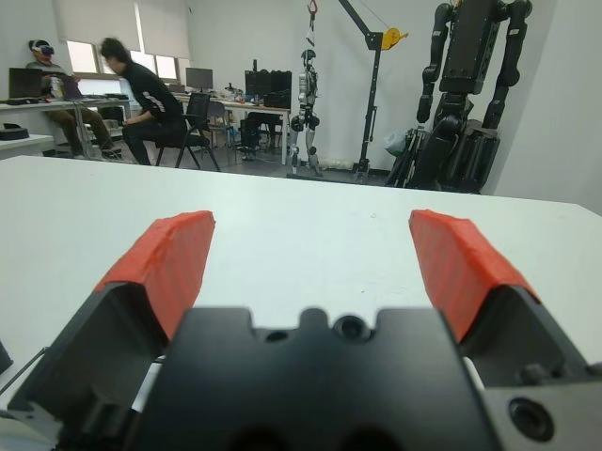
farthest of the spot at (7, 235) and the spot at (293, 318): spot at (7, 235)
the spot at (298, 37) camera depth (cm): 305
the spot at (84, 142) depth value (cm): 257
